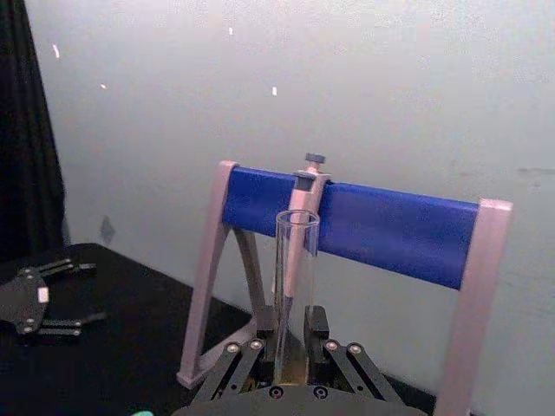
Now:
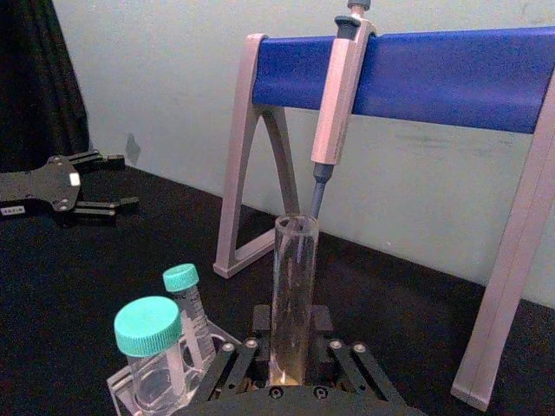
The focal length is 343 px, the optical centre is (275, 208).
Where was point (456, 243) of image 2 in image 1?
[412, 354]
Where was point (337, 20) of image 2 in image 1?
[297, 175]
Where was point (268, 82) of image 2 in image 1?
[237, 207]
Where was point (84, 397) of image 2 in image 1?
out of view
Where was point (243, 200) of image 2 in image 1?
[212, 292]
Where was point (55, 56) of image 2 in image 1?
[38, 138]
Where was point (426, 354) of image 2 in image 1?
out of view
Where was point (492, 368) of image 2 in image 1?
out of view
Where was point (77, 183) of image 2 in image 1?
[45, 299]
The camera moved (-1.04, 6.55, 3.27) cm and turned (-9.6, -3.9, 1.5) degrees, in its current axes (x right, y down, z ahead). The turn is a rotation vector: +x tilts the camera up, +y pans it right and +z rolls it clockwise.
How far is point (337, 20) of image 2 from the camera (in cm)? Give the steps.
Match in image 1: (297, 175)
Lens distortion: small
Without the rotation = (297, 175) rotated by (9.6, 3.9, -1.5) degrees = (320, 114)
Shift in y = 114 − 20 = 94 px
Pixels from centre = 114 − 208 = -94 px
Depth = (focal length × move down − pixels from centre × move ahead) ÷ shift = (343 × 6.55 − (-94) × 3.27) ÷ 94 = (2246.65 − (-307.38)) ÷ 94 = 2554.03 ÷ 94 = 27.2 cm
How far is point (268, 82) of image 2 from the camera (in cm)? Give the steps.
Match in image 1: (237, 207)
Lens distortion: small
Without the rotation = (237, 207) rotated by (9.6, 3.9, -1.5) degrees = (259, 150)
Shift in y = 150 − 82 = 68 px
Pixels from centre = 150 − 208 = -58 px
Depth = (focal length × move down − pixels from centre × move ahead) ÷ shift = (343 × 6.55 − (-58) × 3.27) ÷ 68 = (2246.65 − (-189.66)) ÷ 68 = 2436.31 ÷ 68 = 35.8 cm
